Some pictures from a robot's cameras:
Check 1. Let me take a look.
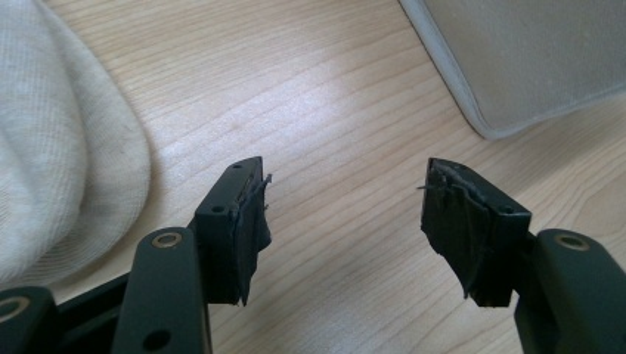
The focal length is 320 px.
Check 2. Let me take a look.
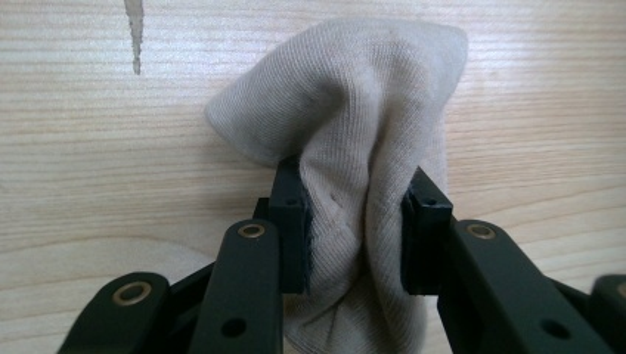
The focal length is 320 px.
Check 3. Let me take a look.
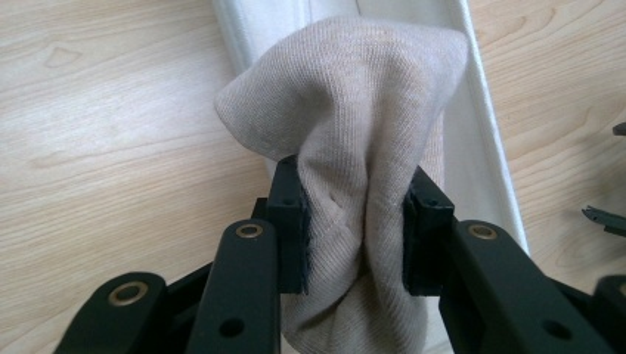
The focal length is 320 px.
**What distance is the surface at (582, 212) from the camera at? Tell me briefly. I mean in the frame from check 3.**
I'd say 307mm.

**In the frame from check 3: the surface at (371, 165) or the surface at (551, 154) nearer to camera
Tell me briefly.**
Should be the surface at (371, 165).

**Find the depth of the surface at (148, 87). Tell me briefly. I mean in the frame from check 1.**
About 120mm.

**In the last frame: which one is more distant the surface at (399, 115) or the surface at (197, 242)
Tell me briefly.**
The surface at (197, 242) is the farther one.

